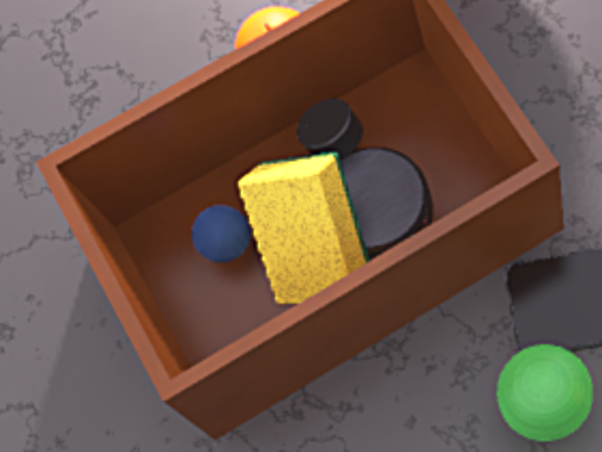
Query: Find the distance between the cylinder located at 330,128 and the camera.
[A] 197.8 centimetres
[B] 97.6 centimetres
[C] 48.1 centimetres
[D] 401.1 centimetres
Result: B
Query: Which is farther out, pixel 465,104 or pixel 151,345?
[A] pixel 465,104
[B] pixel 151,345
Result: A
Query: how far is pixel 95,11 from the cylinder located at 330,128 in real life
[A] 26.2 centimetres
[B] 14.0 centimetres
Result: A
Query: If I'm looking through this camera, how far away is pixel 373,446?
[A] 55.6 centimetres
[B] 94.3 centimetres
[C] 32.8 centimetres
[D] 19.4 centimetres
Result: B
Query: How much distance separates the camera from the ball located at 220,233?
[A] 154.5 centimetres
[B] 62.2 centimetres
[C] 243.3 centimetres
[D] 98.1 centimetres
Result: D
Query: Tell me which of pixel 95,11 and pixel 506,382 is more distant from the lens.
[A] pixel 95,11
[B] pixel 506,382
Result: A
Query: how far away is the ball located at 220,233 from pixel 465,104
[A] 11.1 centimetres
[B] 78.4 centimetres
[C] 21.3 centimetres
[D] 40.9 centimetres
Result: C
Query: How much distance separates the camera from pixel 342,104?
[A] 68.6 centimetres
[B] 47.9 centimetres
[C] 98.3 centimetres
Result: C
